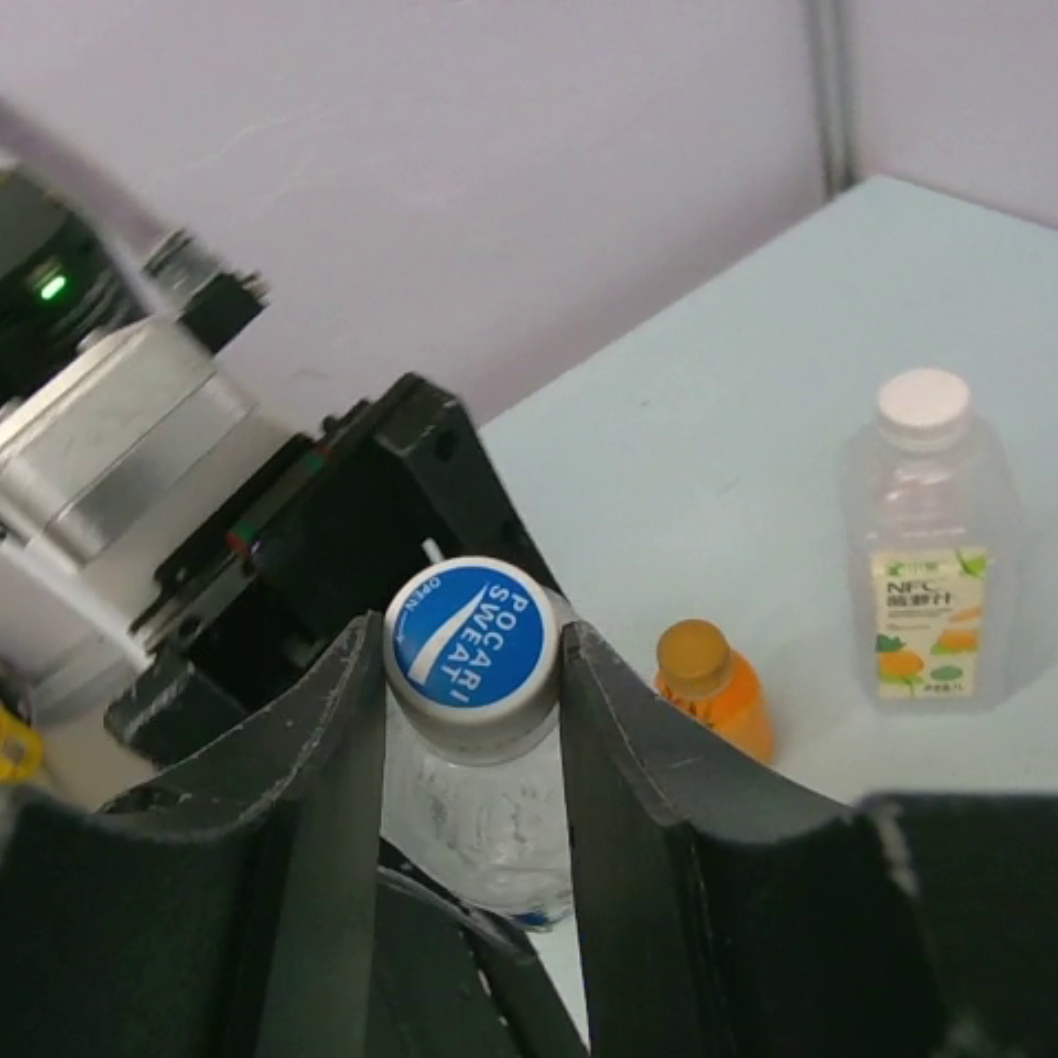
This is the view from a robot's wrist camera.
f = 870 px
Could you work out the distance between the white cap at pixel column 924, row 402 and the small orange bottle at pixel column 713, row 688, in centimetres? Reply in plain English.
It comes to 18.4 centimeters.

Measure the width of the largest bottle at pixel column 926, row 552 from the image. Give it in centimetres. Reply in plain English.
8.3 centimeters, roughly.

